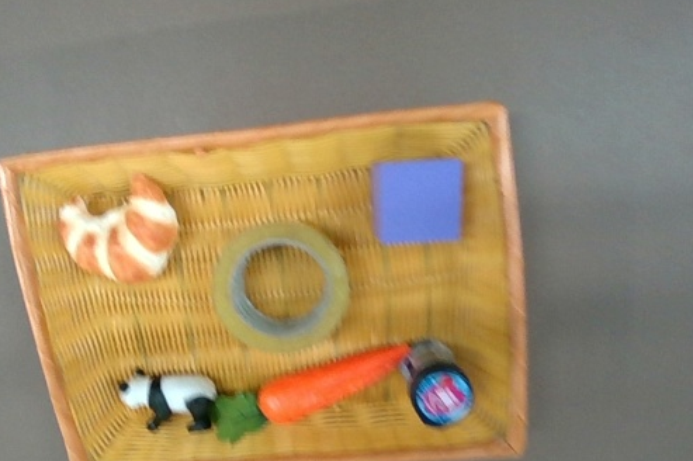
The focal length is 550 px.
Operator: Rotate the picture 270 degrees clockwise. Does the tape end up above or below the croissant?
Robot: above
Operator: Suppose the tape and the croissant swapped positions. From the camera's view, which side of the tape would the croissant sit on, left or right?
Robot: right
Operator: With col = int(2 * x / width), which index would the basket located at (228,182) get, column 1 or column 0?
Robot: column 0
Operator: If an opening were sized for the basket located at (228,182) but the tape needed to pass through, would it be too narrow or too wide?
Robot: too wide
Operator: Compared with the basket located at (228,182), is the tape the object that calls for a narrower grip from the robot hand?
Robot: yes
Operator: Cropping in from just one edge, from which edge, bottom or top, would the tape survive longer than the croissant?
Robot: top
